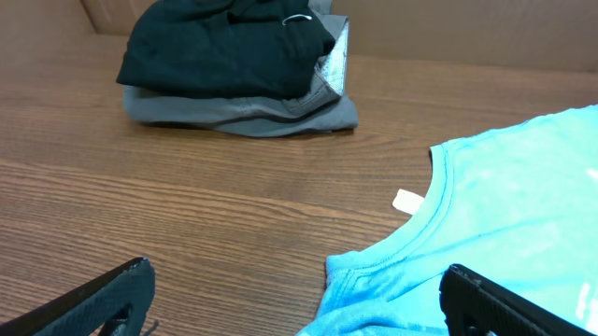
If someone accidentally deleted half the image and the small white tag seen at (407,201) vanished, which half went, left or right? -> right
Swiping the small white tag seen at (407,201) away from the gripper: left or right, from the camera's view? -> right
